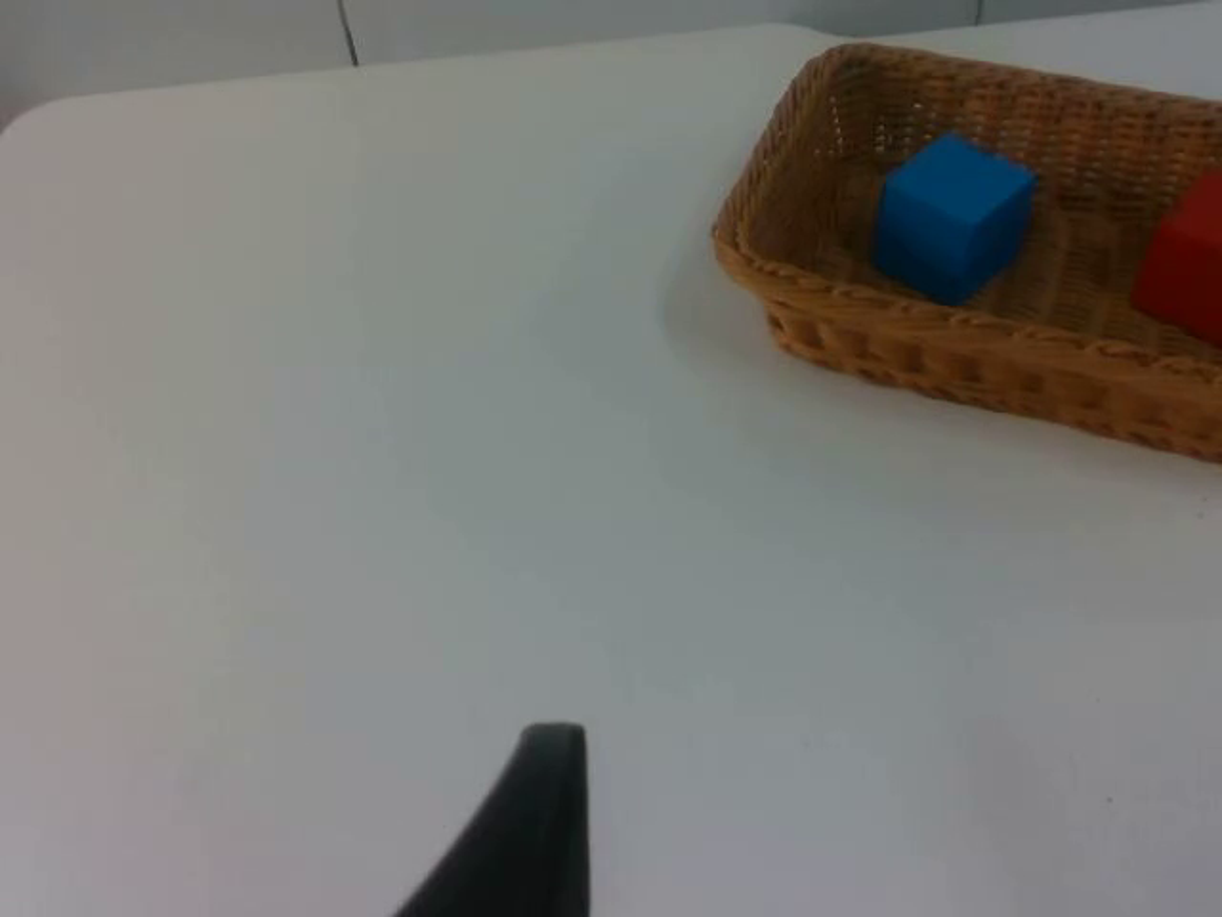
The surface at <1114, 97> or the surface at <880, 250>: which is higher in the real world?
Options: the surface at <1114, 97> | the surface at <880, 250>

the surface at <1114, 97>

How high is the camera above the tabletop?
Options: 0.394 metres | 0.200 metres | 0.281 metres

0.394 metres

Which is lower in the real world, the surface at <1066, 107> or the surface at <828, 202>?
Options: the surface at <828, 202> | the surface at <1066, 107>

the surface at <828, 202>

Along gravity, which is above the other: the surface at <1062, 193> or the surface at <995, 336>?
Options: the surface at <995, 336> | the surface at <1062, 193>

the surface at <995, 336>

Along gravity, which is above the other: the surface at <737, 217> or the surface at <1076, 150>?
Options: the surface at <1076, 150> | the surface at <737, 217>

the surface at <737, 217>

